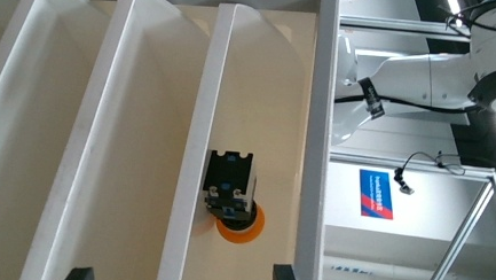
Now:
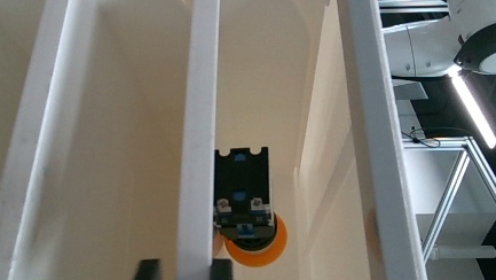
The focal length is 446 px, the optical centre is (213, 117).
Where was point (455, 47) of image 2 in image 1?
[470, 84]
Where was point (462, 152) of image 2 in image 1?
[486, 183]
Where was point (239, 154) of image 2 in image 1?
[232, 156]
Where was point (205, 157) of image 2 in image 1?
[199, 156]
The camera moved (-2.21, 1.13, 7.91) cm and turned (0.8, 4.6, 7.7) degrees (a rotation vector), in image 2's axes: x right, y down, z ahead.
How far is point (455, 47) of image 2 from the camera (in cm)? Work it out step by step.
In image 1: (470, 84)
Lens distortion: small
Without the rotation = (470, 84) rotated by (-0.8, -4.6, -7.7) degrees = (418, 61)
Disparity in x = 418 - 455 = -37 px
Pixels from centre = 418 - 213 = 205 px
Depth = (focal length * move right - pixels from centre * move ahead) / disparity = (446 * (-2.21) - 205 * 7.91) / (-37) = (-985.66 - 1621.55) / (-37) = -2607.21 / (-37) = 70.5 cm
